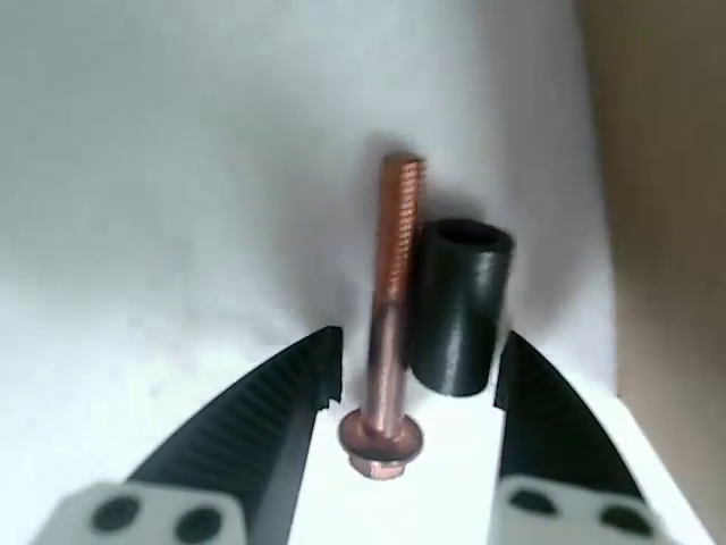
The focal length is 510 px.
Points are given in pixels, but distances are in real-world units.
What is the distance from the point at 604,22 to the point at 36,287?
5.78 inches

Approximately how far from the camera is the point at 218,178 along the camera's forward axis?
12.1cm

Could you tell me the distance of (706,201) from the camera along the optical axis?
0.298ft

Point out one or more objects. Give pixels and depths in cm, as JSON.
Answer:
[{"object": "black sleeve", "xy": [456, 308], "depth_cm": 11.9}, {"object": "copper bolt", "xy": [391, 308], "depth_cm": 12.8}]

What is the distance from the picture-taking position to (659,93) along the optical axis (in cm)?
9.5

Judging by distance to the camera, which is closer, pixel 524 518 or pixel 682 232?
pixel 524 518

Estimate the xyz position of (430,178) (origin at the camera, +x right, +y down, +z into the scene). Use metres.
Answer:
(0.014, -0.022, 0.121)

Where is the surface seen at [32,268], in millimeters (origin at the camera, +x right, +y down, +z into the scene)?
(-87, -1, 131)

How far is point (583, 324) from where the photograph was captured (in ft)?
0.454

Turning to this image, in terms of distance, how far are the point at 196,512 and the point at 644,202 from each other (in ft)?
0.339

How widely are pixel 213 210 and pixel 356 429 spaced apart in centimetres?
7.1

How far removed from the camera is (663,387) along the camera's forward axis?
0.412 feet

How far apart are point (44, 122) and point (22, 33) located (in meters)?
0.018

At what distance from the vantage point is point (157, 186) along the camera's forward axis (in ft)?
0.398

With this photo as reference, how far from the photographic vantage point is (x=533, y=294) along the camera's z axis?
134 mm

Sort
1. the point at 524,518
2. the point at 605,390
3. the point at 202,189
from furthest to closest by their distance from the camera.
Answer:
the point at 605,390, the point at 202,189, the point at 524,518

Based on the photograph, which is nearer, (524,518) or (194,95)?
(524,518)

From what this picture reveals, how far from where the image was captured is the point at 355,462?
14.0 centimetres
